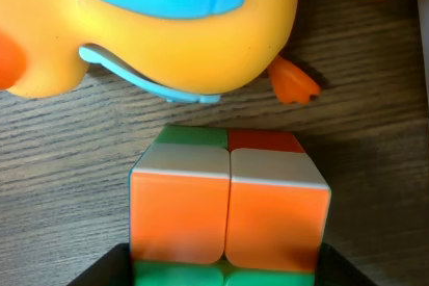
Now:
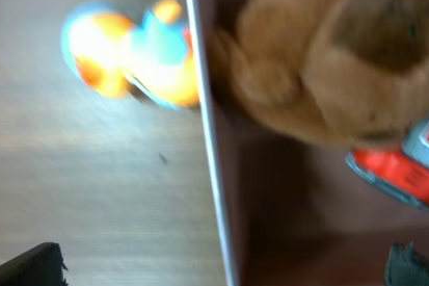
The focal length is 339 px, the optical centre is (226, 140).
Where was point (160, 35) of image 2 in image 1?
out of view
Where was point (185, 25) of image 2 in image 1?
out of view
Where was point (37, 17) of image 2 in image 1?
out of view
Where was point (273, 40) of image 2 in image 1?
out of view
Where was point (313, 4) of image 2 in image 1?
out of view
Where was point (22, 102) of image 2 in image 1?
out of view
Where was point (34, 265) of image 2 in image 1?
on the gripper
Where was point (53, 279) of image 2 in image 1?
on the gripper
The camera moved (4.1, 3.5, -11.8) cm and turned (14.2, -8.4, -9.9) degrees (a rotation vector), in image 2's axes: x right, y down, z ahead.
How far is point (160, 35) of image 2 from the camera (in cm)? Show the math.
Match in image 1: out of view, so can't triangulate
Depth by eye ≈ 19.7 cm
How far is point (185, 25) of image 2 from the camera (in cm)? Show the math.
Match in image 1: out of view, so can't triangulate
Depth by eye ≈ 19.8 cm
